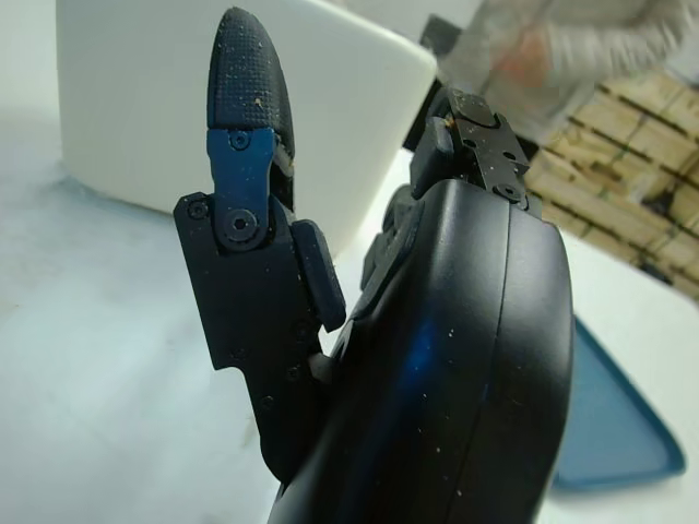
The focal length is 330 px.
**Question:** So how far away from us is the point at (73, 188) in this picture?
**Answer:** 24.5 cm from the camera.

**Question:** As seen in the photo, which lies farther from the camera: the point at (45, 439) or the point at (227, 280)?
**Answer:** The point at (45, 439) is deeper.

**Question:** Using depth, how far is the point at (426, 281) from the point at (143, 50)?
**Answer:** About 21.7 cm, straight-line.

